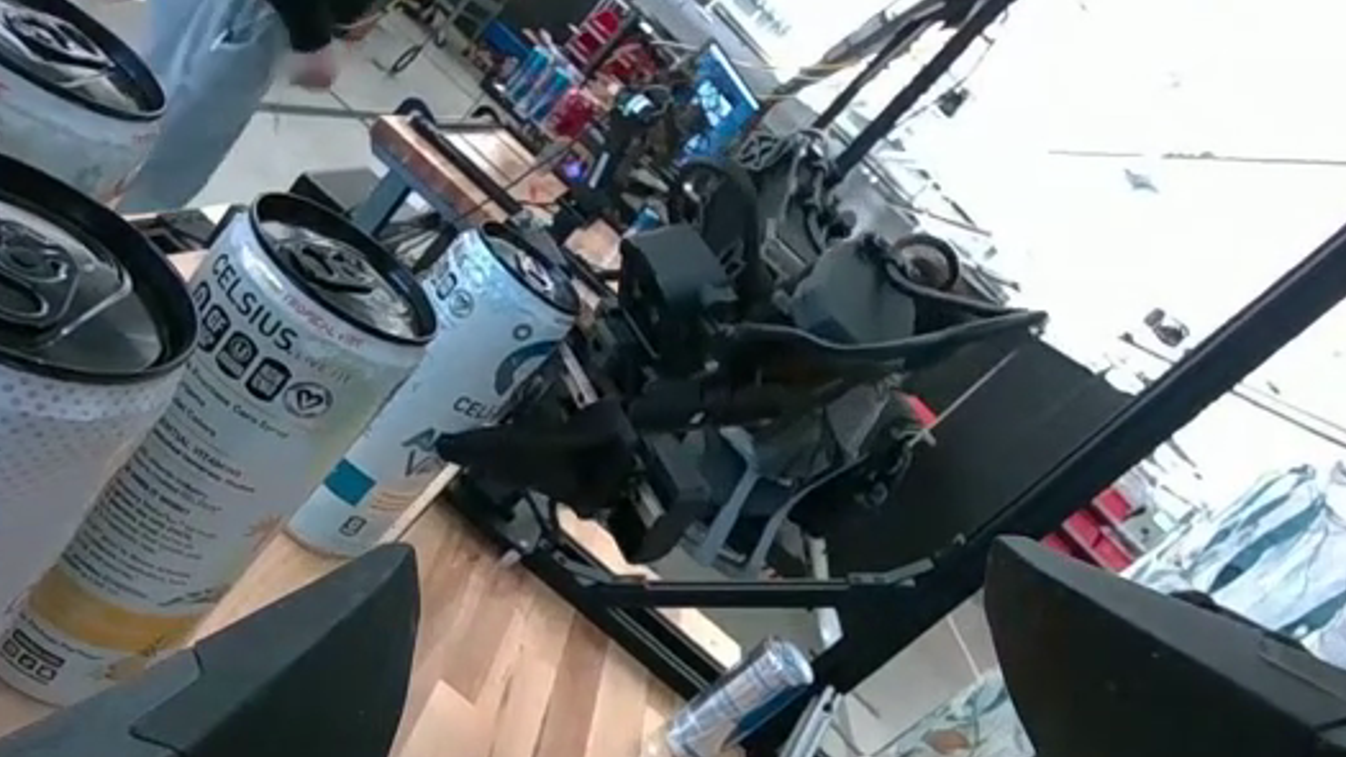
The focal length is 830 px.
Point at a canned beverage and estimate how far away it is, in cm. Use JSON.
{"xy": [314, 306], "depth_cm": 18.6}
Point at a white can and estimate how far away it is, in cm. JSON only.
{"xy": [29, 85], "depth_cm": 16.9}
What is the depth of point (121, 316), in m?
0.136
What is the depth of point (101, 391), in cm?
12.3
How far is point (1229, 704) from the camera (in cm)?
6.7
